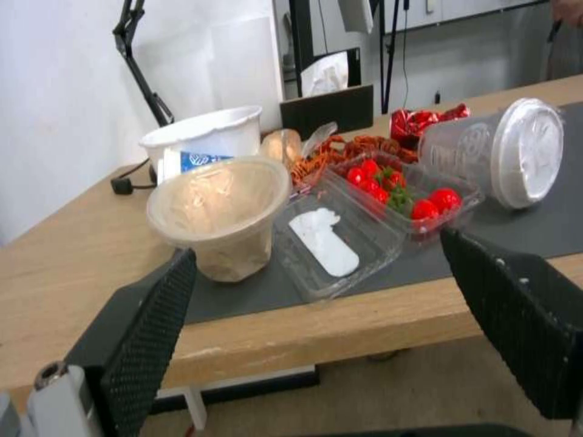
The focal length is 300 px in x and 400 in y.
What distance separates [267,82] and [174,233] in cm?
59.0

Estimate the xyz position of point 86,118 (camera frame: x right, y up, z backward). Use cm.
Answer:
(-56.9, 22.0, -80.1)

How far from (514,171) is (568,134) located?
0.273 metres

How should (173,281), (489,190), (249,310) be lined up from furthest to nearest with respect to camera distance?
(489,190), (249,310), (173,281)

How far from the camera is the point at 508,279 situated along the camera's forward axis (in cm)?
8.0

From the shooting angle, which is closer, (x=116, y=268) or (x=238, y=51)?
(x=116, y=268)

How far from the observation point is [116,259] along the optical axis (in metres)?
0.399

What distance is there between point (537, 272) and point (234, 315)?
8.91 inches

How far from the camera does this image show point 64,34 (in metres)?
0.735

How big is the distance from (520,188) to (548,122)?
59 mm

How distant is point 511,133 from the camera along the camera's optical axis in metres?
0.292

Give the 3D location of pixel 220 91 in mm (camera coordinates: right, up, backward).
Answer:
(-196, 266, -787)

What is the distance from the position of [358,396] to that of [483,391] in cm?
42.4

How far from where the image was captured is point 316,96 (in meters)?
0.702

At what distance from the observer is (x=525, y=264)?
0.275 ft

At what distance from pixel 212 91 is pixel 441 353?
1095 millimetres

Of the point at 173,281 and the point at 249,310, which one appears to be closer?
the point at 173,281

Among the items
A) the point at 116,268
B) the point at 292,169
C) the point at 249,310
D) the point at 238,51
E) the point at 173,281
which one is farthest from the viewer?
the point at 238,51

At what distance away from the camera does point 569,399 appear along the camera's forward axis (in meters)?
0.069

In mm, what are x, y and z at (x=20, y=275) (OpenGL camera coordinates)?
(-387, -52, -413)

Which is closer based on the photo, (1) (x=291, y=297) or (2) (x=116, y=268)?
(1) (x=291, y=297)

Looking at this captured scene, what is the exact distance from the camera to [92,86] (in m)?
0.776

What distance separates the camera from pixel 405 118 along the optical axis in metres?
0.530
